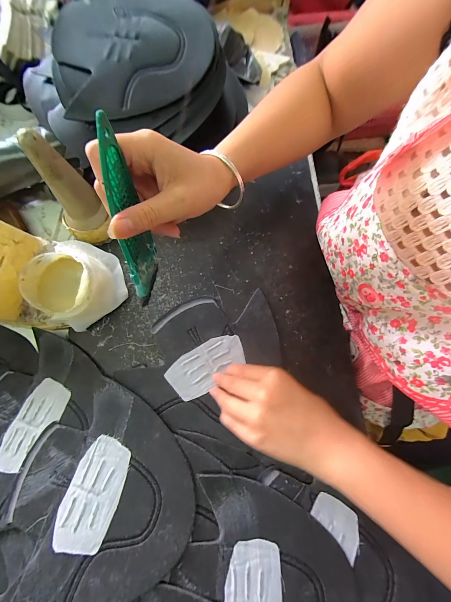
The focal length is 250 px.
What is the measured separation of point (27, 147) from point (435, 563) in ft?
1.535

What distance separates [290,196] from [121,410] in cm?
35.8

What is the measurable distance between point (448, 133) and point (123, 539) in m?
0.410

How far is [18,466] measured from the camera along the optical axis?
0.264 metres

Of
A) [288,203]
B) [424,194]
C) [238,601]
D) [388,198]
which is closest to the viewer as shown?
[424,194]

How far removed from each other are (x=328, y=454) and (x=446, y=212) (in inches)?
7.74

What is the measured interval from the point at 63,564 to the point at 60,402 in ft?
0.460

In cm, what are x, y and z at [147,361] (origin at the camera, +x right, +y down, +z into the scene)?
(-9.4, 7.3, 30.7)

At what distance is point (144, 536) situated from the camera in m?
0.234

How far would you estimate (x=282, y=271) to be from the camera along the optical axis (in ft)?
1.120

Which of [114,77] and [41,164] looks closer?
[41,164]

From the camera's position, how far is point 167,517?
24.1 centimetres

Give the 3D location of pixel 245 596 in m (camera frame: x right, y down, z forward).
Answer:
(0.018, 0.263, 0.226)

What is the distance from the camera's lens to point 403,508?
185 mm

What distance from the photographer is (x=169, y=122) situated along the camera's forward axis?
298 millimetres

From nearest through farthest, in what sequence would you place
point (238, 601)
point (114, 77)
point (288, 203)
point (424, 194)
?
point (424, 194) < point (238, 601) < point (114, 77) < point (288, 203)

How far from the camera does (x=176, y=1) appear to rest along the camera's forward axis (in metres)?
0.292

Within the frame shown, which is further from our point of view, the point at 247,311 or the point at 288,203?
the point at 288,203

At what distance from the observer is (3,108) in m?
0.426

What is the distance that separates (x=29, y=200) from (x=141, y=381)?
0.319m

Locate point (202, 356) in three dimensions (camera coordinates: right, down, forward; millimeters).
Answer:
(-27, 66, 303)

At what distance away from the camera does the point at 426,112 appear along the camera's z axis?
174mm
